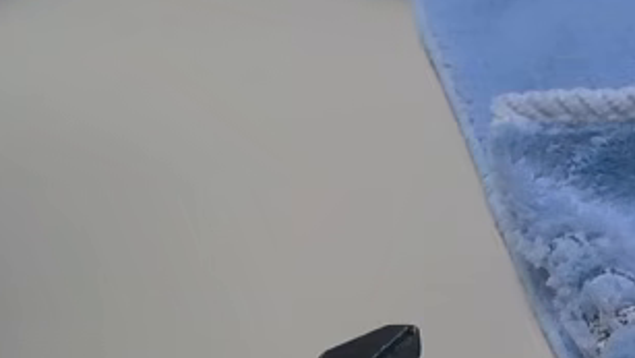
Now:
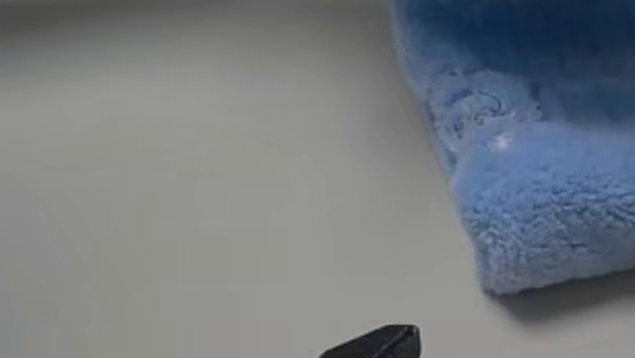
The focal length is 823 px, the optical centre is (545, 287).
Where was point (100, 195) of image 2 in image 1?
out of view
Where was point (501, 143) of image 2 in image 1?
out of view
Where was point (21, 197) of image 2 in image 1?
out of view
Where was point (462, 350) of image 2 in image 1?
out of view
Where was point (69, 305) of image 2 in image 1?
out of view
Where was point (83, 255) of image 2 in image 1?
out of view
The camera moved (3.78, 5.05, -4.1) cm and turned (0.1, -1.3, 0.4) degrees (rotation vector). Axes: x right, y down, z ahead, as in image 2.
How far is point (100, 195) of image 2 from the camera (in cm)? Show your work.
Same point in image 1: out of view, so can't triangulate
Depth by eye: about 23.7 cm
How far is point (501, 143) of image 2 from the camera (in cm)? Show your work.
Same point in image 1: out of view, so can't triangulate
Depth by eye: about 20.1 cm
